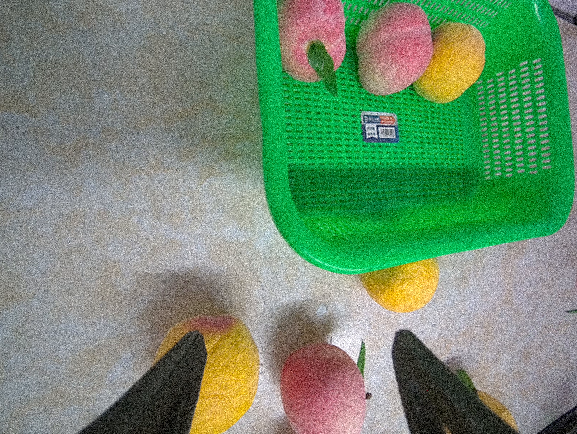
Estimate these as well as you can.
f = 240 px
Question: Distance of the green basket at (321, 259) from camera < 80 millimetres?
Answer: no

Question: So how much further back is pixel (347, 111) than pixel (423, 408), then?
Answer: Approximately 190 millimetres.

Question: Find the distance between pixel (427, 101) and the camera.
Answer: 314 millimetres, roughly.

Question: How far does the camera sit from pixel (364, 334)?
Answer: Depth: 282 millimetres.

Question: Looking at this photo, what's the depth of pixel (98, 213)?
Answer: Depth: 196 millimetres.

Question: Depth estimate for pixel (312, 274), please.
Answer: 260 millimetres or so.

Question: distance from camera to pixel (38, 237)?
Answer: Maybe 184 millimetres.

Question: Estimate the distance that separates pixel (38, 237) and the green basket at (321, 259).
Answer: Estimated: 207 millimetres.

